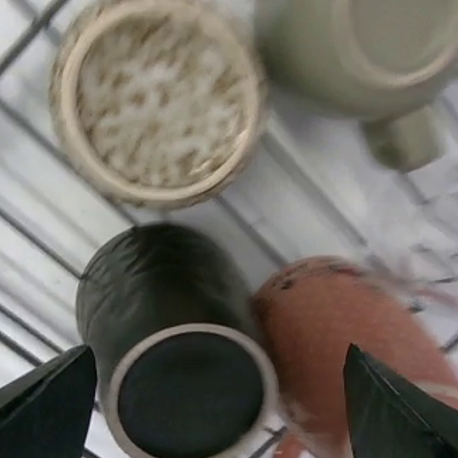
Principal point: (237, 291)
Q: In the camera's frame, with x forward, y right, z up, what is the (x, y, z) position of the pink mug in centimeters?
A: (20.1, 3.0, -0.5)
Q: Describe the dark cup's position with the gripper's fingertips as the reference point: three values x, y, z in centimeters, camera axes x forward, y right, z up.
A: (0.9, -0.9, -0.6)
